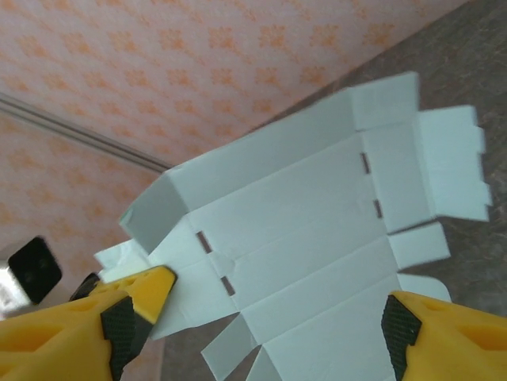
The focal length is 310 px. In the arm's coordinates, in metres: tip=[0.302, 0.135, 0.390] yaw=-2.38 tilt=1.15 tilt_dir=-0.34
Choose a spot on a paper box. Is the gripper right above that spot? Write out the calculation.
Paper box: at (283, 228)
Where the gripper would land: right of the picture
Error right in the picture: about -0.080 m
Error up in the picture: about 0.076 m
Picture right, in the arm's axes = (cos(yaw), sin(yaw)) = (cos(-2.38), sin(-2.38)) = (-0.724, -0.690)
Picture up, in the arm's axes = (-sin(yaw), cos(yaw)) = (0.690, -0.724)
Move = error right * picture right + error up * picture up = -0.080 * (-0.724, -0.690) + 0.076 * (0.690, -0.724) = (0.110, 0.000) m
Goal = tip + move = (0.302, 0.135) + (0.110, 0.000) = (0.412, 0.135) m
Distance to move = sqrt(0.110^2 + 0.000^2) = 0.110 m
Lined up (within 0.02 m)? 0.110 >= 0.02, so no
